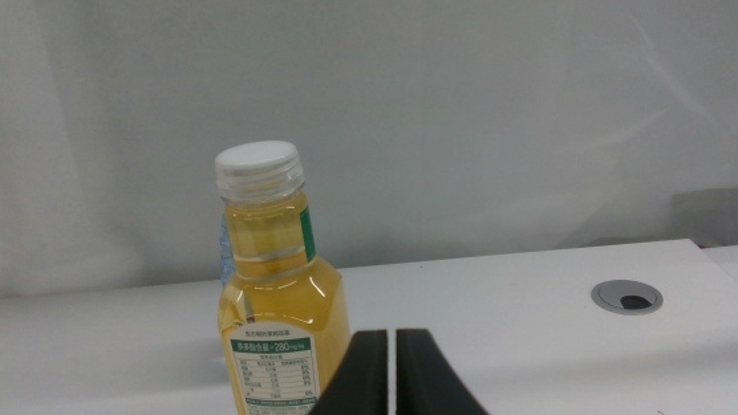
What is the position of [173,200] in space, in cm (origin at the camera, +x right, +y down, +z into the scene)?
(-19.6, -0.7, 59.9)

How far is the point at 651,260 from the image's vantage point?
57.1cm

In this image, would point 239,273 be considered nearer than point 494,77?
Yes

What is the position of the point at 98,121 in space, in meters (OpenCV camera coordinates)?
(-0.253, -0.081, 0.564)

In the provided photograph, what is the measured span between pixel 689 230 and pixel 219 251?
1.649 feet

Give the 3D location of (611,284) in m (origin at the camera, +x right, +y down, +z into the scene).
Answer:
(0.215, 0.068, 0.536)

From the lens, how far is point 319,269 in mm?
301

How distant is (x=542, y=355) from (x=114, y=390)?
0.33m

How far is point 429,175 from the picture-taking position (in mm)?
606

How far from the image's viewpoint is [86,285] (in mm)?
629

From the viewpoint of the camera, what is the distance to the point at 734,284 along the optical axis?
0.52 m

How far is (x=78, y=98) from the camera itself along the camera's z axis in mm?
555

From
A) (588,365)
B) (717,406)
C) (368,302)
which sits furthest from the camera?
(368,302)

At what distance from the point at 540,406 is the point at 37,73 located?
50.7cm

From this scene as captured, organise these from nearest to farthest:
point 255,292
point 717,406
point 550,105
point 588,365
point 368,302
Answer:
point 255,292
point 717,406
point 588,365
point 368,302
point 550,105

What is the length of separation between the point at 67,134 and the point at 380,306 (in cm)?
33.6

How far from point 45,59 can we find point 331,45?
25.6 centimetres

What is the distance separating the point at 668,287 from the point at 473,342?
190 millimetres

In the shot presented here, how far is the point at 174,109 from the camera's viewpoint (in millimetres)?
564

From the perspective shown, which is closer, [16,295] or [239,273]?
[239,273]

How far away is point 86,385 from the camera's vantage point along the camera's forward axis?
475mm

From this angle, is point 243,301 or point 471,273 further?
point 471,273

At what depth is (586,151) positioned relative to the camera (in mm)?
609
